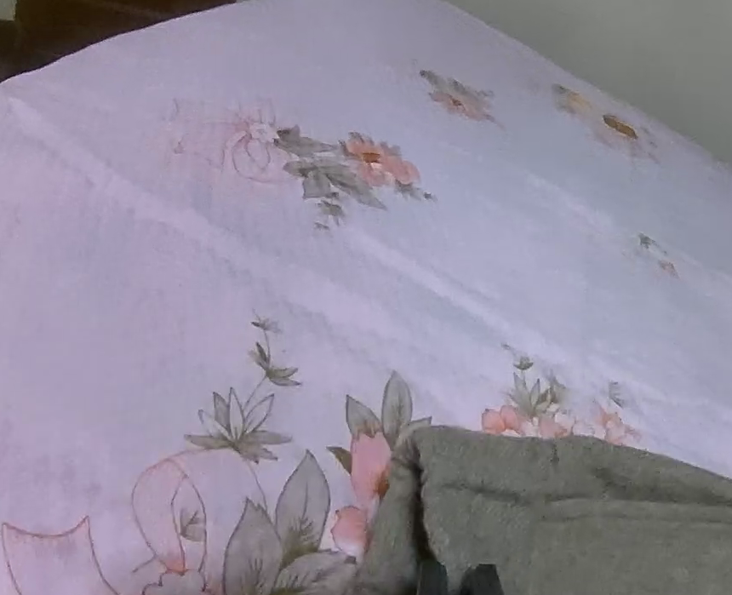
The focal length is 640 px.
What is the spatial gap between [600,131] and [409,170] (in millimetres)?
413

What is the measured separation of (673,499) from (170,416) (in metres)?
0.191

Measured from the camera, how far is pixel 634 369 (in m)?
0.347

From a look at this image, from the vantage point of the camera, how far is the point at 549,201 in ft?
1.631

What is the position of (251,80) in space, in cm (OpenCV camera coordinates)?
(-9.3, -17.4, 48.2)

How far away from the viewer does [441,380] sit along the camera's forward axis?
11.41 inches

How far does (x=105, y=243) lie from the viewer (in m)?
0.288

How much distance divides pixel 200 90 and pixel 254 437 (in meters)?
0.302

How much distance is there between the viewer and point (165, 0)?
1.600 m

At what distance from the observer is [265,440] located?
23.4 cm

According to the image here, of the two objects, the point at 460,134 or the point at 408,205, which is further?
the point at 460,134

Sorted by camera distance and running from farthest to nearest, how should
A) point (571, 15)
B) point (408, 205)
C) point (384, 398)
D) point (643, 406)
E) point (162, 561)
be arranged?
point (571, 15)
point (408, 205)
point (643, 406)
point (384, 398)
point (162, 561)

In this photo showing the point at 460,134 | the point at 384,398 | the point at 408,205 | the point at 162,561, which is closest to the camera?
the point at 162,561

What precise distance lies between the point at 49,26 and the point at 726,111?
76.26 inches

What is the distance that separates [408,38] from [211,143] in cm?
44.3

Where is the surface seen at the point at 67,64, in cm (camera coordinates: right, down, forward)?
(-22.9, -18.6, 42.8)

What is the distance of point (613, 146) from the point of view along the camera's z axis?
712 millimetres

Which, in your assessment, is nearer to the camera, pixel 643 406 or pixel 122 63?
pixel 643 406

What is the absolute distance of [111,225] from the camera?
30.1 cm

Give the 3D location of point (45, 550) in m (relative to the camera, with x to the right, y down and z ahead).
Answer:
(-0.104, 0.073, 0.172)

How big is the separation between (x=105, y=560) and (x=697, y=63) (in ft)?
5.070

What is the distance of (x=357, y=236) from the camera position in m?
0.360

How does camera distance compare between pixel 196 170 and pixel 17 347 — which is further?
pixel 196 170
